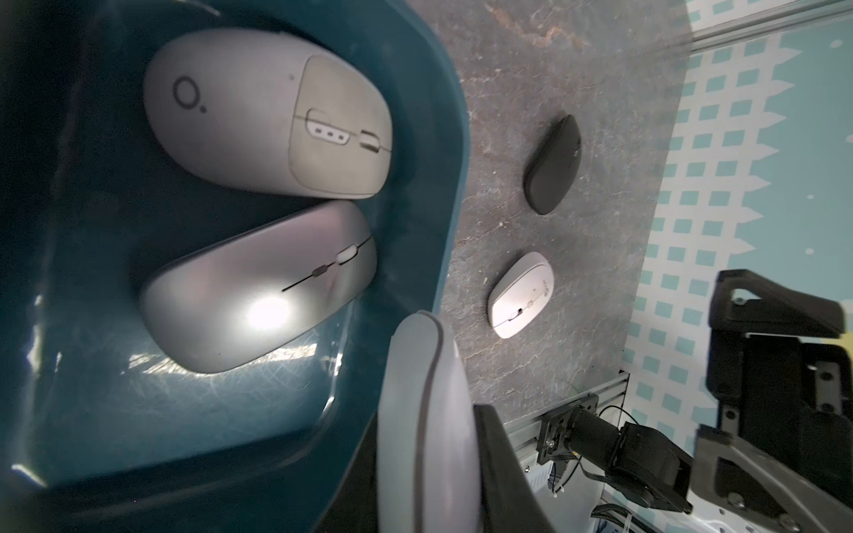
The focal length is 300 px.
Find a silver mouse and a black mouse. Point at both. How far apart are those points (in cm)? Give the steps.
Silver mouse: pixel (244, 295), depth ≈ 13.6 cm
Black mouse: pixel (552, 173), depth ≈ 30.5 cm
Gap in the image plane ≈ 23.1 cm
Depth gap = 30.5 - 13.6 = 16.9 cm
Total distance = sqrt(gap in the image plane^2 + depth gap^2) = sqrt(23.1^2 + 16.9^2) = 28.6 cm
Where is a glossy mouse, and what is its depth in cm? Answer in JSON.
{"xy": [265, 113], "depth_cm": 12.0}
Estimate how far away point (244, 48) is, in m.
0.117
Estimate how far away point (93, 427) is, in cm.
12.8
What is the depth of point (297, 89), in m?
0.125
